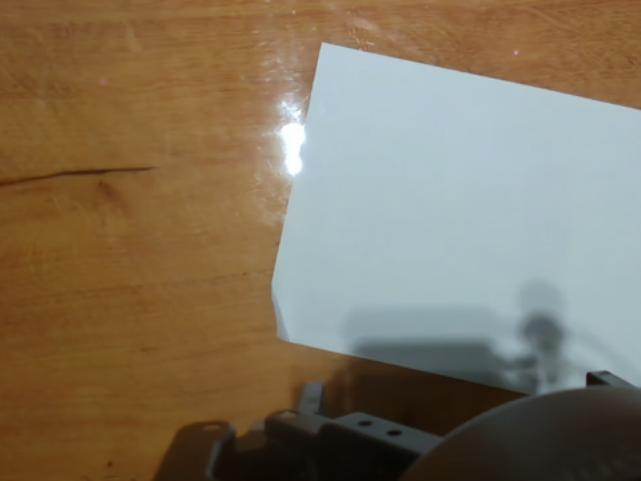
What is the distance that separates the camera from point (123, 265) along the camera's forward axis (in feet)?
1.422

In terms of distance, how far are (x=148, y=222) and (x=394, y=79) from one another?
7.86 inches

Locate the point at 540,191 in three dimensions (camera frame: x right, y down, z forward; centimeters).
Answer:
(15.4, -3.4, 41.8)

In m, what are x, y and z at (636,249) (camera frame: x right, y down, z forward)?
(0.221, 0.006, 0.416)

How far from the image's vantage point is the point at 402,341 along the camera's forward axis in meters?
0.426

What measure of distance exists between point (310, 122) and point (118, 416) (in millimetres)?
248

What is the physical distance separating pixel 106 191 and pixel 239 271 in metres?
0.109

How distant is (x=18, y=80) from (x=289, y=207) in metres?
0.209

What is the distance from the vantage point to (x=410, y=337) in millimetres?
426

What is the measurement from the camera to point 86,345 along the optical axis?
436 mm

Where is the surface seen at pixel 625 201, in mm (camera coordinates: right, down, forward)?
(213, -28, 415)

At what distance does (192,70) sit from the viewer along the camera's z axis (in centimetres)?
42.8

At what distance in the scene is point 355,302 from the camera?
0.427m

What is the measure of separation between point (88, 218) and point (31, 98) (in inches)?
3.65

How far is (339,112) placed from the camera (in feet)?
1.391

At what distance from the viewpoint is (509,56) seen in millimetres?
417

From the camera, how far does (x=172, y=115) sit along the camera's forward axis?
430 millimetres

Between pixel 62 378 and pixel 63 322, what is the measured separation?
0.131 feet
